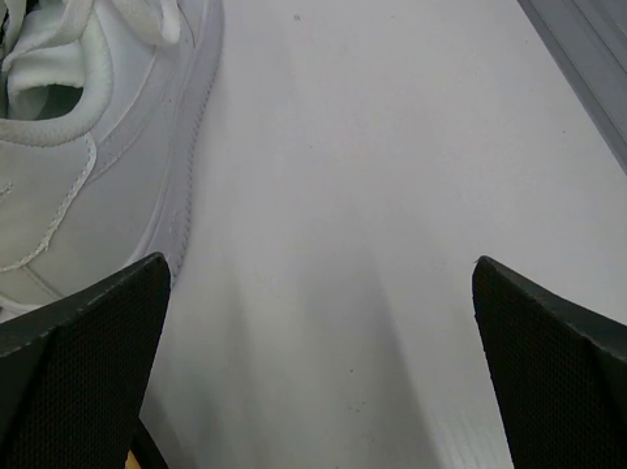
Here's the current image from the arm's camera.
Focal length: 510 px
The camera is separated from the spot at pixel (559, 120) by 261 millimeters.
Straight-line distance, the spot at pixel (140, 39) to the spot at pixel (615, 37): 301 millimeters.
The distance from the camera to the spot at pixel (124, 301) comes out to 123 millimeters.
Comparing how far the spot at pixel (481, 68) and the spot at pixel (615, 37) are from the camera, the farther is the spot at pixel (615, 37).
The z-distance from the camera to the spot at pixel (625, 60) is 312 millimeters.
